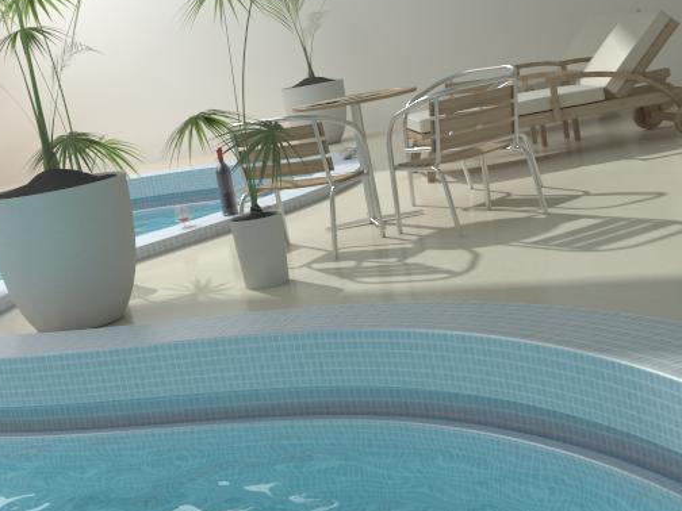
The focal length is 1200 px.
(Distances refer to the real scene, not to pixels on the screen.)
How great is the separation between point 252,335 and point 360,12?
9333 millimetres

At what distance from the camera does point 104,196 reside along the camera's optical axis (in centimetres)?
510

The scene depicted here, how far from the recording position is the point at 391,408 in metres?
4.27

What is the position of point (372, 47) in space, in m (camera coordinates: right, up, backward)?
(0.34, 2.28, -13.19)

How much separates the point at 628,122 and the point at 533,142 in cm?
90

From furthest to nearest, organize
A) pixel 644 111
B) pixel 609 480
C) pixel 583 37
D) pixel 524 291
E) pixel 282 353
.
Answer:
pixel 583 37, pixel 644 111, pixel 524 291, pixel 282 353, pixel 609 480

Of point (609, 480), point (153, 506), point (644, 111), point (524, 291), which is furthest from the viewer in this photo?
point (644, 111)

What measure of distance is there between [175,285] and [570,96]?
346cm

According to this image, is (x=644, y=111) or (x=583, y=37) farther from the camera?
(x=583, y=37)

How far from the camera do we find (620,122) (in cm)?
984

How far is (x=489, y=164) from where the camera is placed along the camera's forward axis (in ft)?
28.3

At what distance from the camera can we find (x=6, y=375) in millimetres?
4607

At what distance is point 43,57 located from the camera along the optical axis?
14.3 metres

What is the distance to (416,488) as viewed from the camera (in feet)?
11.7

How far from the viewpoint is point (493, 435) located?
12.7ft

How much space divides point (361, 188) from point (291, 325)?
4205 mm

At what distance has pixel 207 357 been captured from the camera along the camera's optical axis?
14.3 feet

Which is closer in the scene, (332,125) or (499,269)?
(499,269)

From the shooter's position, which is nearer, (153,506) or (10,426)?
(153,506)

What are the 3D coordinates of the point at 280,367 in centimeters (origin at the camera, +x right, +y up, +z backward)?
(-22, -40, -430)

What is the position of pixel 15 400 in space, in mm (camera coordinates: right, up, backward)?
(-1273, -572, -4622)

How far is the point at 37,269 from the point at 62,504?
1.46m

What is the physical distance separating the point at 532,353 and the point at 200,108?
10653 millimetres
